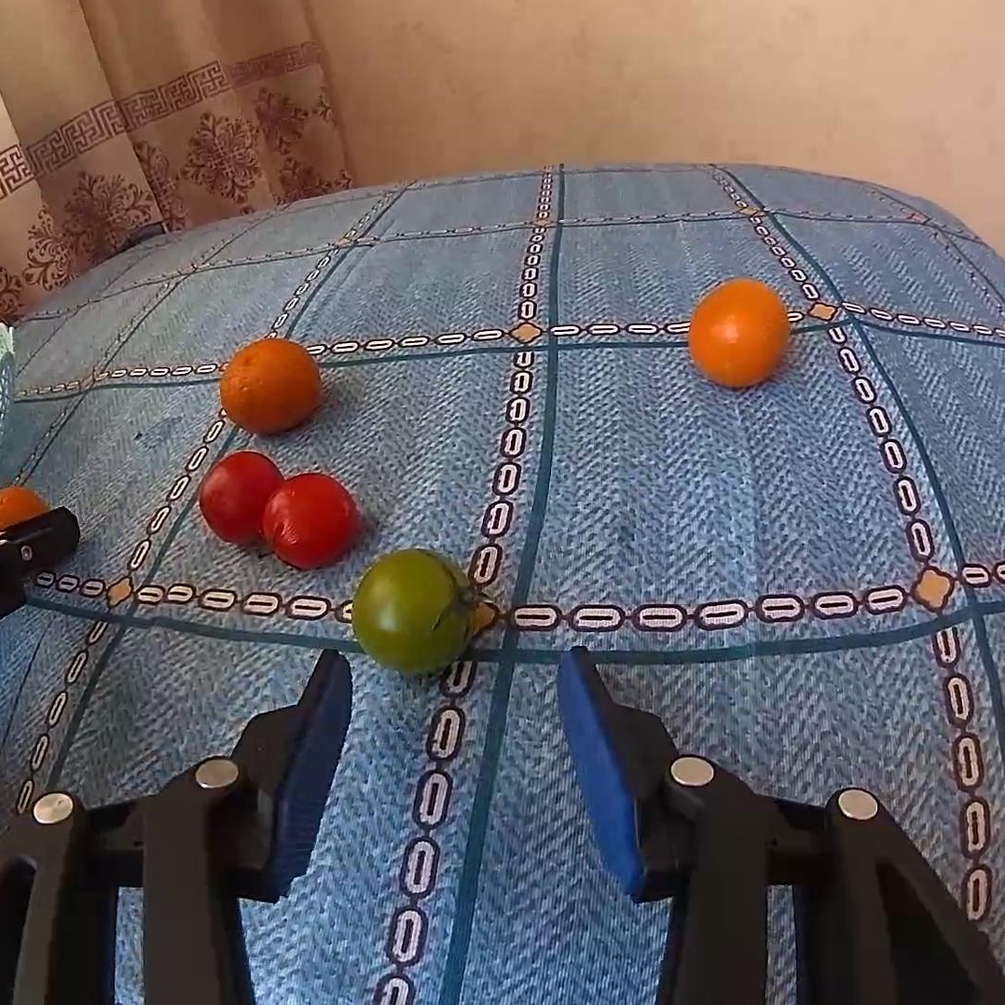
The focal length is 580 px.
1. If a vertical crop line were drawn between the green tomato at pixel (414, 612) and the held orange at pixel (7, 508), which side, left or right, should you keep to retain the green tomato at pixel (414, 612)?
right
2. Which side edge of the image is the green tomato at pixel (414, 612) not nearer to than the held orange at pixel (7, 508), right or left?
left
